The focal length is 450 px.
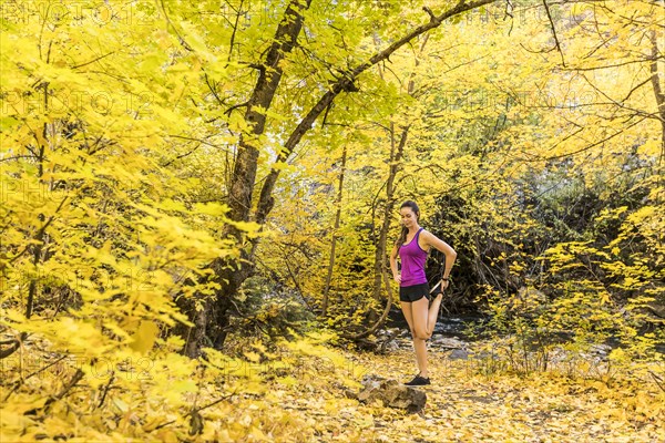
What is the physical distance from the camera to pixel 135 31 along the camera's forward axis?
2807mm

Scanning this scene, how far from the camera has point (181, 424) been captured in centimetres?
222

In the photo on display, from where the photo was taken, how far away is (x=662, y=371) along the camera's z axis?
20.6ft

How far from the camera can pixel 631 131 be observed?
21.6 feet

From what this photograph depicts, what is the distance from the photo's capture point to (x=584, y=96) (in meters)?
8.80

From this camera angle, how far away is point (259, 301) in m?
6.09

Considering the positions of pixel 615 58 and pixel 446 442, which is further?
pixel 615 58

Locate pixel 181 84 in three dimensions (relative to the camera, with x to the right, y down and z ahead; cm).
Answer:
(-76, -69, 226)

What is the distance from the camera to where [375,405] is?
164 inches

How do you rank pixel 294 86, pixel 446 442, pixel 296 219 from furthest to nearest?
pixel 296 219, pixel 294 86, pixel 446 442

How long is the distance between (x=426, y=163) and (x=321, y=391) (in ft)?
20.6

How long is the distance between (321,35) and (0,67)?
3.03 meters

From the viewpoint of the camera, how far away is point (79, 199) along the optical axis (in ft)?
9.21

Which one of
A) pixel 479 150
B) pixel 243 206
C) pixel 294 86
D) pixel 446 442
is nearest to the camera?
pixel 446 442

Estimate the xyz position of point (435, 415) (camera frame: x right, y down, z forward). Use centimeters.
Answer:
(96, 183, 423)

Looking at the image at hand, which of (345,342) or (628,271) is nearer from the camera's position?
(628,271)

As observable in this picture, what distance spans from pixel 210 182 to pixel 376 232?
17.2 feet

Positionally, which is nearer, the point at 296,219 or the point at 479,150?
the point at 296,219

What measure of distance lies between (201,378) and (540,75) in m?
5.80

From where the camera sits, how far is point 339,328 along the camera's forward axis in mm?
9914

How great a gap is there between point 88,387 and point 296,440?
126 cm

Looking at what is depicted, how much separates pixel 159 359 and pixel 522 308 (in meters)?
6.35

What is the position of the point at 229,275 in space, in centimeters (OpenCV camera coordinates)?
(-110, 58, 485)
